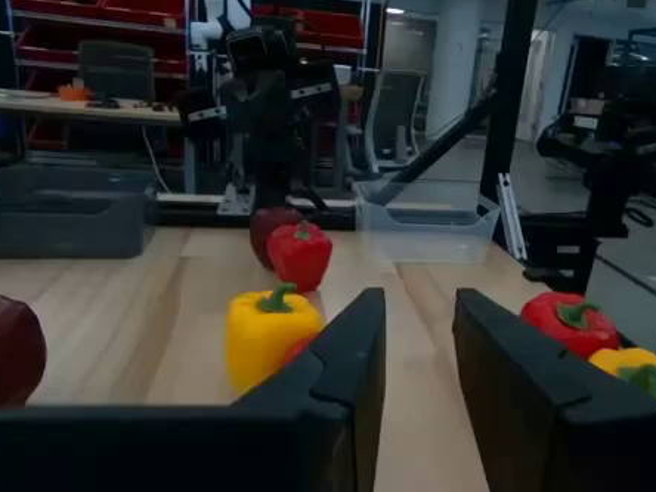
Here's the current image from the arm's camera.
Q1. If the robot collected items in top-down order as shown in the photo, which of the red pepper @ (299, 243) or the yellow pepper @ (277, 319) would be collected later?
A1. The yellow pepper.

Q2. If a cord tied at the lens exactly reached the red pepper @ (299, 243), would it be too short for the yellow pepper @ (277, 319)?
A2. No.

